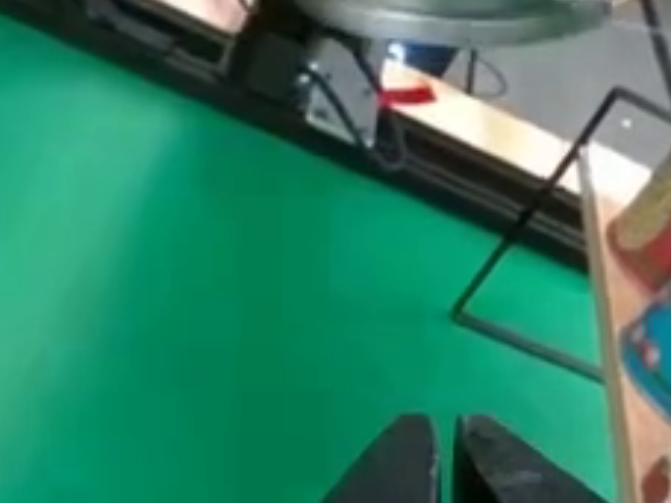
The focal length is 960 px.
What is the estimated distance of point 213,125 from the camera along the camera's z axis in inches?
26.28

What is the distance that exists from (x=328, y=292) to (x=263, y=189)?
93 millimetres

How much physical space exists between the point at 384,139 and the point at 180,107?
5.95 inches

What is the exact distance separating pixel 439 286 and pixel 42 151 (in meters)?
0.263

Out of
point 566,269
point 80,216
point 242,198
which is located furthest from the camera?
point 566,269

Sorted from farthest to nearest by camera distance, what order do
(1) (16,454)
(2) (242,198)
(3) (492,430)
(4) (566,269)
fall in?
(4) (566,269) > (2) (242,198) > (1) (16,454) > (3) (492,430)

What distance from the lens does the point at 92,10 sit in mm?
665

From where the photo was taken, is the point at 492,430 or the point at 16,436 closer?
the point at 492,430

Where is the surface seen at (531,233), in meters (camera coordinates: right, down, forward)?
(0.147, -0.013, 0.718)

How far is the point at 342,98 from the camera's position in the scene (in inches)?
27.41

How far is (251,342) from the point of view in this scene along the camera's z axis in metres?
0.525

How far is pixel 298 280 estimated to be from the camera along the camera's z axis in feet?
1.906

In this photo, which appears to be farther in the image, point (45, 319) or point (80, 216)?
point (80, 216)

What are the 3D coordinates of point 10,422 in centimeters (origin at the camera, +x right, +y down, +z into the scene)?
(-14.4, 7.6, 42.5)

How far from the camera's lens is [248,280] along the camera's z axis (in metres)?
0.561

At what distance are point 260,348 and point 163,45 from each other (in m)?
0.262

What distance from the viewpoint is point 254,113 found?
68.5cm

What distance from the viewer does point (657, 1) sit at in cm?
401.6

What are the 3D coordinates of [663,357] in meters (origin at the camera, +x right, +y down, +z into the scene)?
(0.128, 0.042, 0.369)

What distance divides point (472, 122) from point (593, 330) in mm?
223

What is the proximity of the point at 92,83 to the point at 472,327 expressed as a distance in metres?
0.297

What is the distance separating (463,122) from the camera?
0.804 meters
